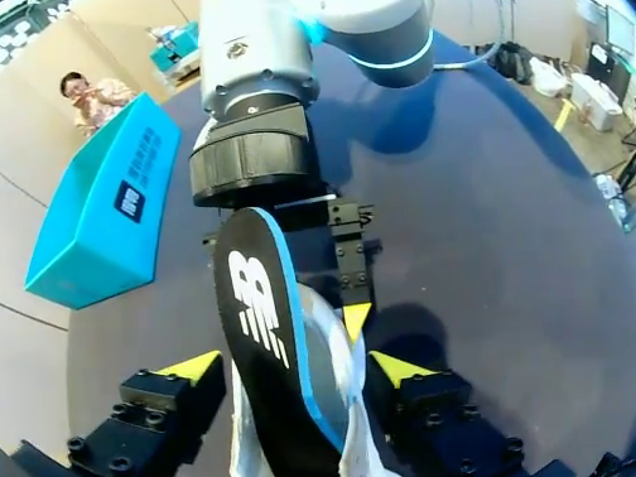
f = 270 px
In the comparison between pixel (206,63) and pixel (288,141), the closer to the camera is pixel (288,141).
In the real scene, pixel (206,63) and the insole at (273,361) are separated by 20.8 cm, point to point.
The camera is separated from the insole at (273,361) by 11.8 cm.
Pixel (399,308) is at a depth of 22.7 cm.
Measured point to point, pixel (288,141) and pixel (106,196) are 31.1 cm apart.
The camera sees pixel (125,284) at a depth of 32.5 cm.
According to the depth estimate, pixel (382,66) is 21.9 cm from the camera.
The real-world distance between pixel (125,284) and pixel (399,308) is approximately 37.8 cm.
